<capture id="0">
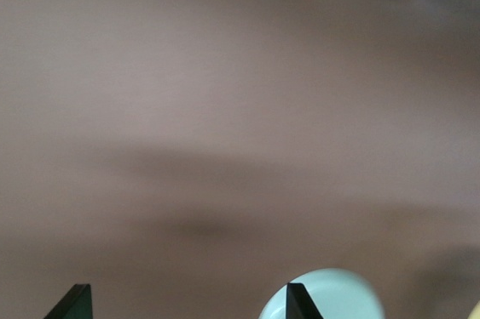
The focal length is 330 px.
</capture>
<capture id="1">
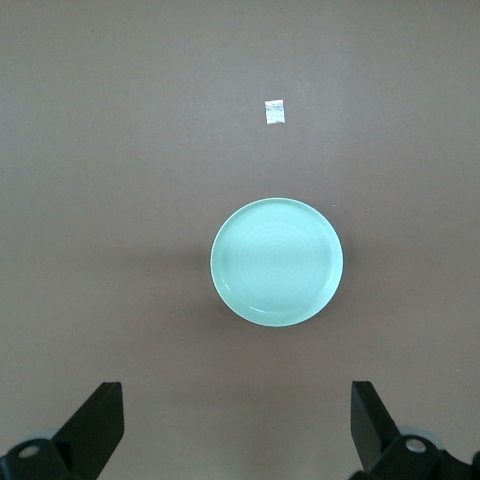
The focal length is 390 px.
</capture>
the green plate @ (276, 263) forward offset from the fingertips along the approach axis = 393 mm.
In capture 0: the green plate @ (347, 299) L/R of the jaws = Right.
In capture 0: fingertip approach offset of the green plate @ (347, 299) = 272 mm.
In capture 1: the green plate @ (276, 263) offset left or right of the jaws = Right: 30 mm.
